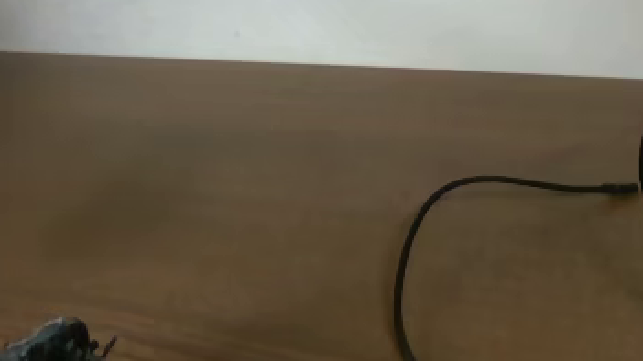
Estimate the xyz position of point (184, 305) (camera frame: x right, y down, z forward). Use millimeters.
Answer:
(-80, 73, 369)

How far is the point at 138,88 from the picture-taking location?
66.1 cm

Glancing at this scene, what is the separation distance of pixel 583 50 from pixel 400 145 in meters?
0.223

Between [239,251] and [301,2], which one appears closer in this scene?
[239,251]

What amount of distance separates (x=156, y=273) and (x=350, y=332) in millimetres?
138

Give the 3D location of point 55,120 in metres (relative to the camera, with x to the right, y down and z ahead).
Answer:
(-0.262, -0.061, 0.617)

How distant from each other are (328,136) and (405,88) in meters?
0.115

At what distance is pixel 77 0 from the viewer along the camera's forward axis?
0.721 metres

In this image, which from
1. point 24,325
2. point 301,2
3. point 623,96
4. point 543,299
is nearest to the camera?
point 543,299

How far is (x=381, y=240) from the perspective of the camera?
39.8 cm

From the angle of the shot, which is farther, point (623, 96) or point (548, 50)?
point (548, 50)

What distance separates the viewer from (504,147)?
0.479 metres

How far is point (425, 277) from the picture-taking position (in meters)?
0.364

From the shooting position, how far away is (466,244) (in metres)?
0.384

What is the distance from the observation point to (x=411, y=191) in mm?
441

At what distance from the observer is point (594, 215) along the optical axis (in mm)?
393

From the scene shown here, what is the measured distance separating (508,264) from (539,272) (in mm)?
19

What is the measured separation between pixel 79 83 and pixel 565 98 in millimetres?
524

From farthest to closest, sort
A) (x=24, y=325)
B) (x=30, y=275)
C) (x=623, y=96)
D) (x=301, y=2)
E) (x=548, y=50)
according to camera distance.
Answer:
(x=301, y=2)
(x=548, y=50)
(x=623, y=96)
(x=30, y=275)
(x=24, y=325)

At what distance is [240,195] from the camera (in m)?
0.463

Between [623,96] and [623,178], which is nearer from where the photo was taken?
[623,178]

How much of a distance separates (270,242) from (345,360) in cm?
11.5

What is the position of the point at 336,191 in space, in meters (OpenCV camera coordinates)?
(0.012, 0.008, 0.453)
